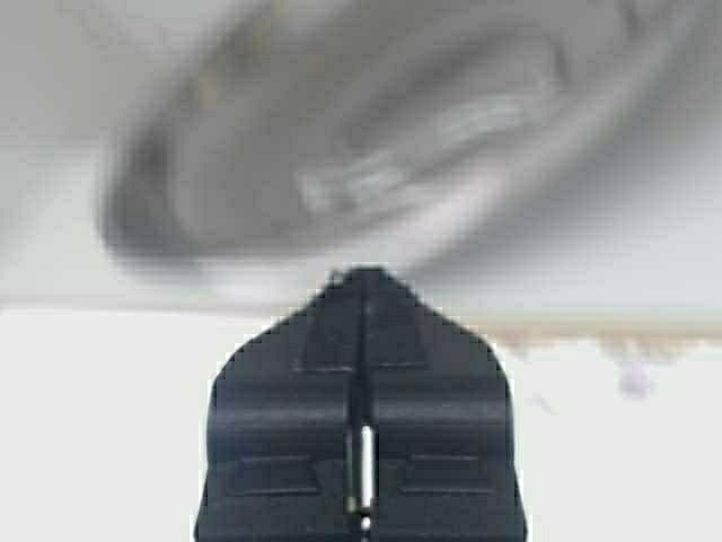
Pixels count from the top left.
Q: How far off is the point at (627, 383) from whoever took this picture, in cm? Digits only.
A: 52.6
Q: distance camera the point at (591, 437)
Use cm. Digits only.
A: 51.9
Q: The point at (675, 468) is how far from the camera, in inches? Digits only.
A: 18.7
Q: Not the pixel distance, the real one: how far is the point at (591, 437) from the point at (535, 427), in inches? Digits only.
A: 1.8
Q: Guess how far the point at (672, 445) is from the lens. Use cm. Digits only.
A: 48.7
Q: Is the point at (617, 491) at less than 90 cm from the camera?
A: yep
